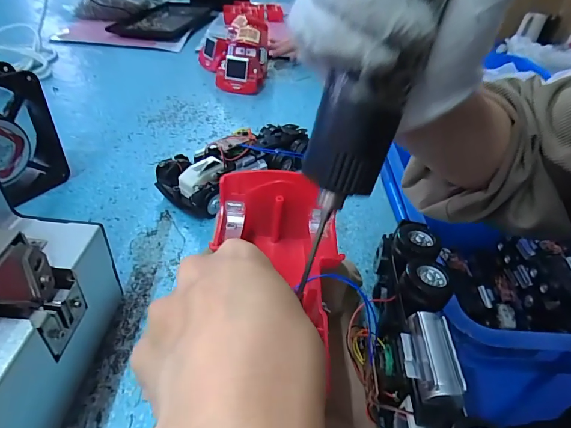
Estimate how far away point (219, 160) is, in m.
0.396
